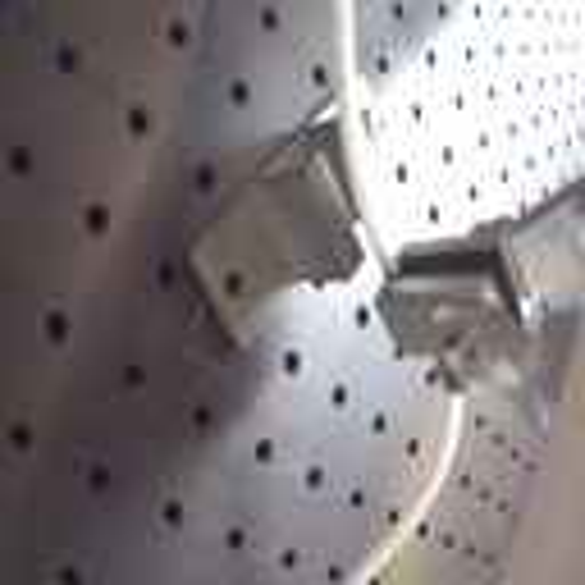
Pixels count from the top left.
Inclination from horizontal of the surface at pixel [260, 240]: 2°
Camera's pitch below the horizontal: 54°
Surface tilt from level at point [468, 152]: 0°
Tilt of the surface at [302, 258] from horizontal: 89°
